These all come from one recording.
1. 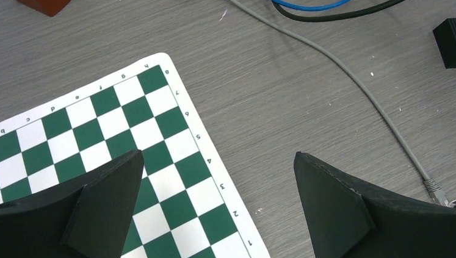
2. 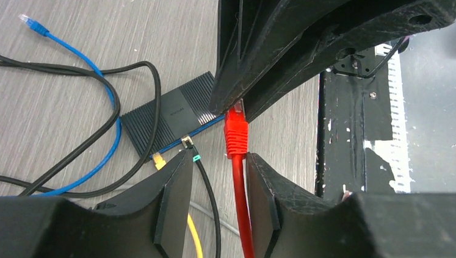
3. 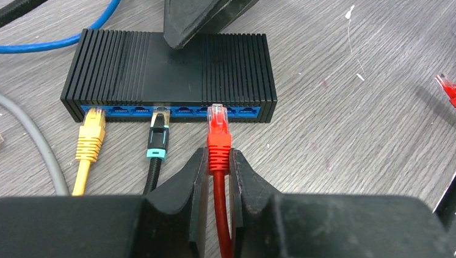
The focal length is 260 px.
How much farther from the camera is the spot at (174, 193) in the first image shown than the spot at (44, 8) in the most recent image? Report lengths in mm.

96 millimeters

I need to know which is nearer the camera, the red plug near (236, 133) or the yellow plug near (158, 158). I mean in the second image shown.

The red plug

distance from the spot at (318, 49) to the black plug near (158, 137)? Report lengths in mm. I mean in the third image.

168 millimeters

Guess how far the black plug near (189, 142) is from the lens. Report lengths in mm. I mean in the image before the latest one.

348 millimeters

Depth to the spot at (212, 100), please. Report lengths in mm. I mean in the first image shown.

373 millimeters

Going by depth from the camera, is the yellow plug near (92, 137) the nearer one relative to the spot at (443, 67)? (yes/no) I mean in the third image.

Yes

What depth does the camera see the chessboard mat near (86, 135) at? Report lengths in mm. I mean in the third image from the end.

360 millimeters

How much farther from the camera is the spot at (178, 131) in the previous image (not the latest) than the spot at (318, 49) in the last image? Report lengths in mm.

100 millimeters

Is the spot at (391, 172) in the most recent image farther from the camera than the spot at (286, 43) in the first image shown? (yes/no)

No

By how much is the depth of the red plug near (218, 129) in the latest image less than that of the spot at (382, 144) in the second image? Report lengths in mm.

246 millimeters

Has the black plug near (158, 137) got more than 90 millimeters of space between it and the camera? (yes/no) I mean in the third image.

Yes

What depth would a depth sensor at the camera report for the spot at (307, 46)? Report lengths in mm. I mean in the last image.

244 millimeters

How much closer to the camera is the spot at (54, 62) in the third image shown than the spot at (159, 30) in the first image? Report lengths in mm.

202 millimeters

